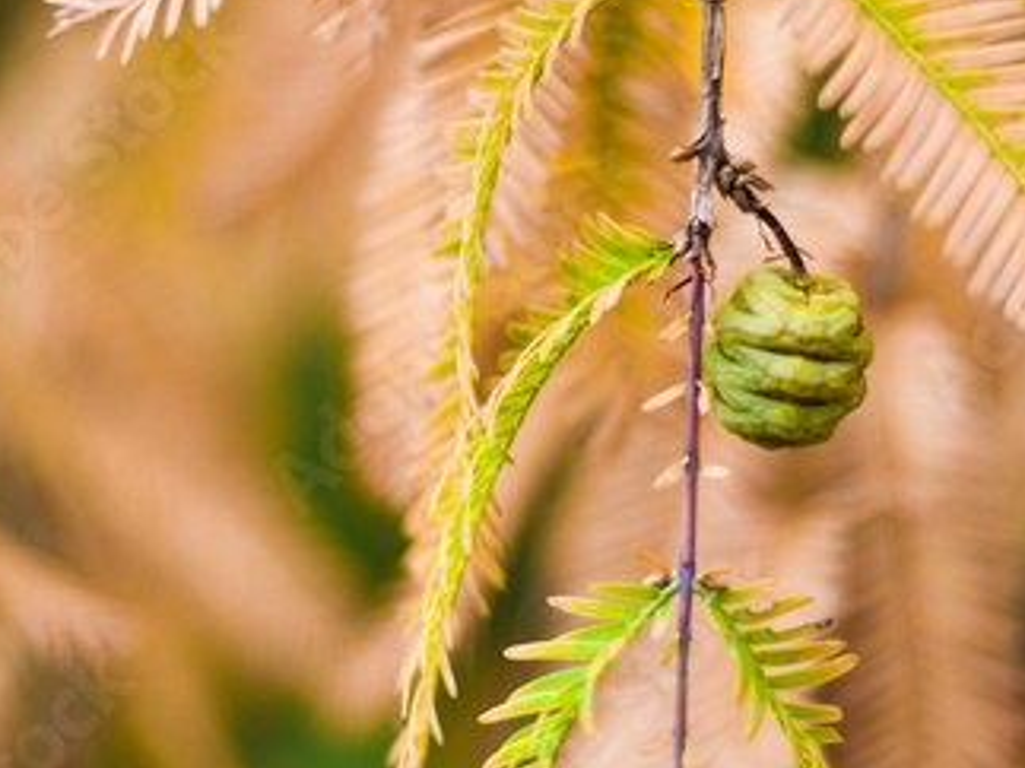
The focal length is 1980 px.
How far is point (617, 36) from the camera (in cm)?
24.6
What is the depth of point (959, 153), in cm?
20.8
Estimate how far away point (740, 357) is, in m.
0.21
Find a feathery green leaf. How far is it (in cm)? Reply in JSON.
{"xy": [483, 468], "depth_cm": 19.9}
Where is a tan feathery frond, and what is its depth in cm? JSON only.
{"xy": [1013, 163], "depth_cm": 20.5}
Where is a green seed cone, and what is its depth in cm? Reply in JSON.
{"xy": [788, 357], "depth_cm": 20.6}
